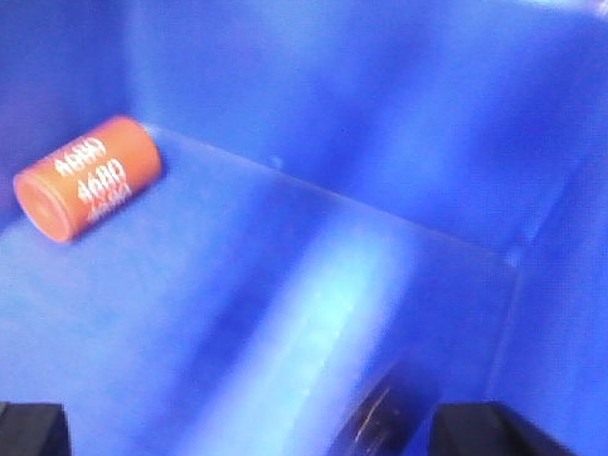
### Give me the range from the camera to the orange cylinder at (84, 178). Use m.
0.389 m.

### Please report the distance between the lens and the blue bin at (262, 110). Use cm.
41.5 cm.

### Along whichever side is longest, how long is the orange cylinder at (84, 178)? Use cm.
8.9 cm.

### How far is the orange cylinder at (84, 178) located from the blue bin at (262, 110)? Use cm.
12.4 cm.

